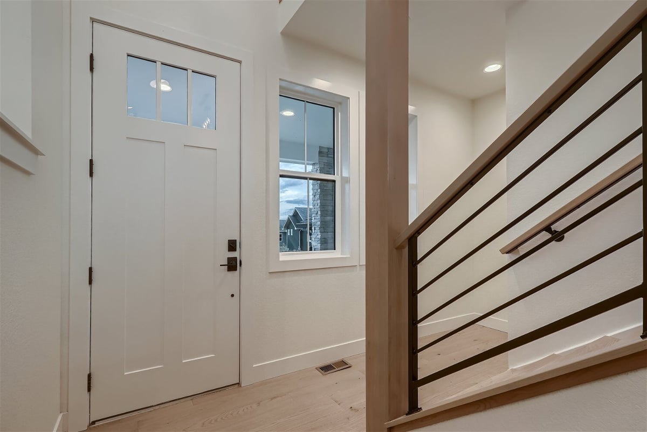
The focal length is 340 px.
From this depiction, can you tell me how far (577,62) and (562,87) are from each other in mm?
59

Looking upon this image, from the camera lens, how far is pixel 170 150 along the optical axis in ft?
7.16

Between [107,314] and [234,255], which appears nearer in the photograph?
[107,314]

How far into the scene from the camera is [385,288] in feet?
4.55

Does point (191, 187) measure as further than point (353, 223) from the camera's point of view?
No

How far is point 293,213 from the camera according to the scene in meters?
2.80

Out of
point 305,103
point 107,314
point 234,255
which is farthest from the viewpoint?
point 305,103

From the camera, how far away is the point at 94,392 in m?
1.94

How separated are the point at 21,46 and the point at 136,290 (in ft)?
4.45

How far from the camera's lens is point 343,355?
2861 millimetres

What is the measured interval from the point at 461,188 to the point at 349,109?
6.68ft

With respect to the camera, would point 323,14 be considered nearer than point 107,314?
No

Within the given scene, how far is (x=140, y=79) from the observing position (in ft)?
7.00

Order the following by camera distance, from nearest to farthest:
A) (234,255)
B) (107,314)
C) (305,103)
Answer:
(107,314) < (234,255) < (305,103)

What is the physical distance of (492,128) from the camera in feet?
12.3

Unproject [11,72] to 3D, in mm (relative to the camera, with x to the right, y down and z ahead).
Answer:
(-1282, -591, 1375)

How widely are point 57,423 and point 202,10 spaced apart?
2.64 metres

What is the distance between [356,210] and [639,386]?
2379 mm

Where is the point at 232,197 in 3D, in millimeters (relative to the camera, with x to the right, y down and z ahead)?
(-650, -134, 2385)

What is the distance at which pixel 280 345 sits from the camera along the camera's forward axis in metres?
2.57

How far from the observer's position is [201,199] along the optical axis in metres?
2.28

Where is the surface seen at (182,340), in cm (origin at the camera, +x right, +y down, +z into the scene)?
(-93, 81, 220)

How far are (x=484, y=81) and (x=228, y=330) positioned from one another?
337 centimetres
